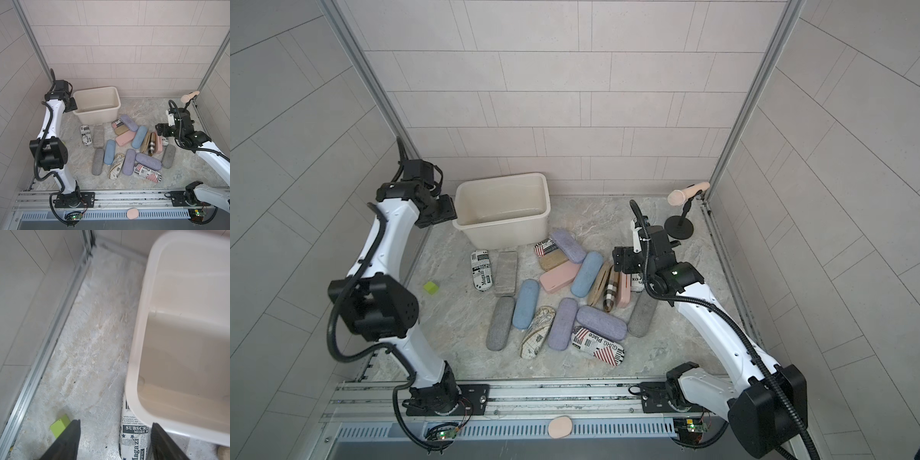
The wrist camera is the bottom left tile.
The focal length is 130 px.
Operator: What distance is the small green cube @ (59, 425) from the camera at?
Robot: 27.4 centimeters
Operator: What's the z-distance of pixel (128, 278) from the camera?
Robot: 34.0 centimeters
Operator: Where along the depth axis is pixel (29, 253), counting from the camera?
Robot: 24.6 centimeters
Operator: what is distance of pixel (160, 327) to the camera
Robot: 32.2 centimeters
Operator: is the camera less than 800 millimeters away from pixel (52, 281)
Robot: yes
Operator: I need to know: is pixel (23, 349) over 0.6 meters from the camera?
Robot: no
